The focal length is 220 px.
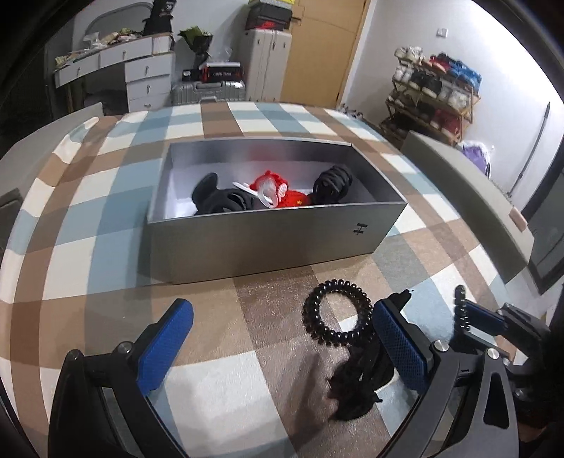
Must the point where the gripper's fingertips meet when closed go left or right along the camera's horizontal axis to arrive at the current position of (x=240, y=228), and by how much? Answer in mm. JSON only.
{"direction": "left", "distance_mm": 23}

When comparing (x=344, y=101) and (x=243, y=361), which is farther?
(x=344, y=101)

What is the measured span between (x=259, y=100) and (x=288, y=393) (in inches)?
67.50

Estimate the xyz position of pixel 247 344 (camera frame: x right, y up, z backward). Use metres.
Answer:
(-0.023, -0.067, -0.128)

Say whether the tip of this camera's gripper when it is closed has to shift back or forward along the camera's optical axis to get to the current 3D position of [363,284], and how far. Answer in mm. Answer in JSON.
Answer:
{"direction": "forward", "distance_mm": 44}

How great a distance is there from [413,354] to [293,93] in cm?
238.7

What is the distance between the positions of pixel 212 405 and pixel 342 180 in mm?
207

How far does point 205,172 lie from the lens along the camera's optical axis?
0.603 feet

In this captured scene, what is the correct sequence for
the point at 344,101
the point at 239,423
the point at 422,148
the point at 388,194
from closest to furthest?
the point at 239,423 < the point at 388,194 < the point at 422,148 < the point at 344,101

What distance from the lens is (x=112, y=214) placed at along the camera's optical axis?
172 millimetres

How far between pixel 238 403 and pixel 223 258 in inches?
3.70

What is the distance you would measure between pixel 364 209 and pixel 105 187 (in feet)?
0.920

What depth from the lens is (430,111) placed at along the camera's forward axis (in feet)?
3.410

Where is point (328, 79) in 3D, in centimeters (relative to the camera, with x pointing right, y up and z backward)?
(49.2, 172.9, -180.8)

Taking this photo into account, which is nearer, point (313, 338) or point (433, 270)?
point (313, 338)

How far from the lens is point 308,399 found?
0.110 m

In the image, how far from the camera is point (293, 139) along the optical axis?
0.616 ft

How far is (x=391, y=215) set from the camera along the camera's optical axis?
158 millimetres

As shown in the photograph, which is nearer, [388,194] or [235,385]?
[235,385]

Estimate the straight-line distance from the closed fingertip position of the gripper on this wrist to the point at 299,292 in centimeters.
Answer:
3.3

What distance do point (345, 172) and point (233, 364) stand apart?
19.1 cm

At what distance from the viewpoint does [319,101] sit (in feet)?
6.609

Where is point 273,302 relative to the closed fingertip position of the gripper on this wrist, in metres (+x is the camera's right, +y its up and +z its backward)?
(-0.006, -0.009, -0.021)

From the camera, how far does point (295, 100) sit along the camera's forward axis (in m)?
1.941

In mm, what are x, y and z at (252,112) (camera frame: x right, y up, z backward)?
(-63, 274, -401)

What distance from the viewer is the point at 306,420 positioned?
10.0cm

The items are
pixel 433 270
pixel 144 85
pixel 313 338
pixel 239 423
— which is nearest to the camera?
pixel 239 423
